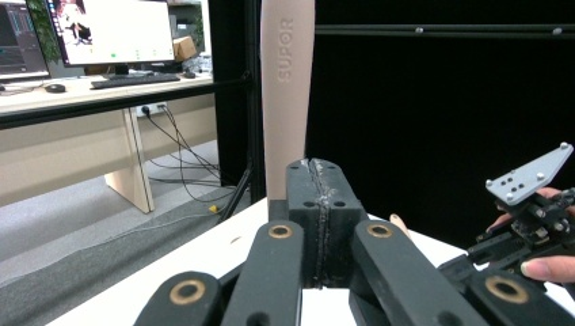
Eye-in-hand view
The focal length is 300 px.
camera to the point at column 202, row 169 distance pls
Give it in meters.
about 2.23 metres
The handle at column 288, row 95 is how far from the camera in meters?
about 0.17 metres
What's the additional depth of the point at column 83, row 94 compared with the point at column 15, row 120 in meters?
about 0.48 metres
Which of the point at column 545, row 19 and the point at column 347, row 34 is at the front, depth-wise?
the point at column 545, row 19
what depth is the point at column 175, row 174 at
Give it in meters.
about 2.17 metres
